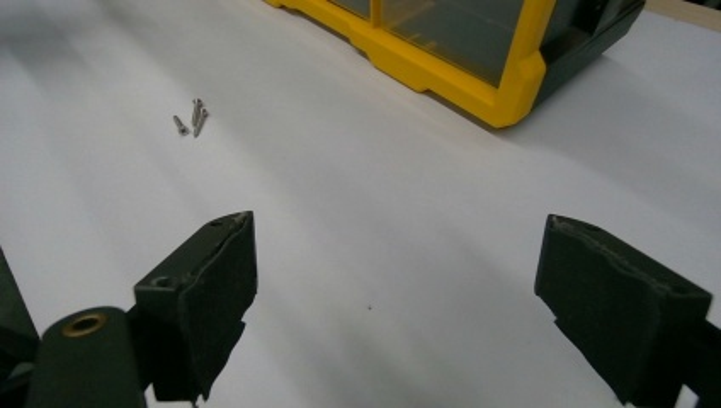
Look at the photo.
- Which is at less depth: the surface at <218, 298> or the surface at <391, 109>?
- The surface at <218, 298>.
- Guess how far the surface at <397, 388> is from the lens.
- 15.4 cm.
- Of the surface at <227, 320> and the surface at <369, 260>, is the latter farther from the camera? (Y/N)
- Y.
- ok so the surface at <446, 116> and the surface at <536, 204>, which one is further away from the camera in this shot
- The surface at <446, 116>.
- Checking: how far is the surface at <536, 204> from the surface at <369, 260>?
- 9.9 cm.
